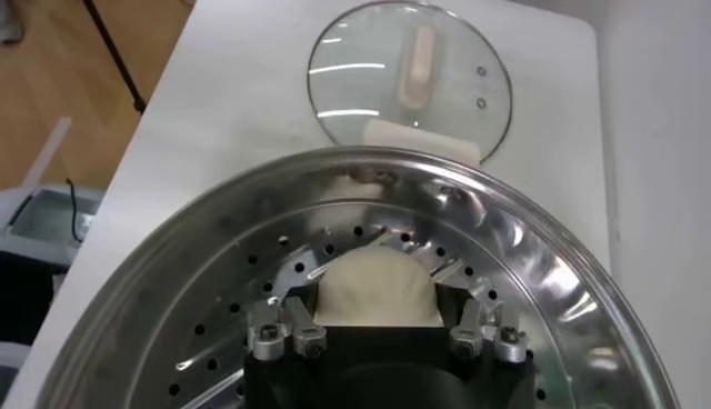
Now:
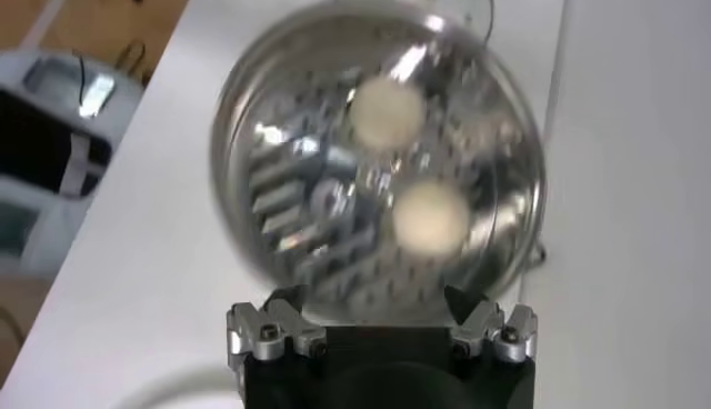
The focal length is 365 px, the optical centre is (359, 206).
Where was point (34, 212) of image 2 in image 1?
[14, 370]
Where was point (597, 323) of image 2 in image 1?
out of view
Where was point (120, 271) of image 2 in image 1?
out of view
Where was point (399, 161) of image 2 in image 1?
hidden
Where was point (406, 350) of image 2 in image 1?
on the gripper
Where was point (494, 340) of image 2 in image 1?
on the gripper
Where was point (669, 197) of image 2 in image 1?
out of view
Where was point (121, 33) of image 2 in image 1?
[123, 148]
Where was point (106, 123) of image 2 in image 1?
hidden
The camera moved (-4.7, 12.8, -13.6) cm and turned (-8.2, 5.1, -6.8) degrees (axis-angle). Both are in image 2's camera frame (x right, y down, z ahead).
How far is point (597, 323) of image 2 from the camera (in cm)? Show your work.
Match in image 1: out of view, so can't triangulate
Depth by eye ≈ 57.3 cm
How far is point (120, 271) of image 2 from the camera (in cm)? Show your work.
Match in image 1: out of view, so can't triangulate
Depth by eye ≈ 43.8 cm
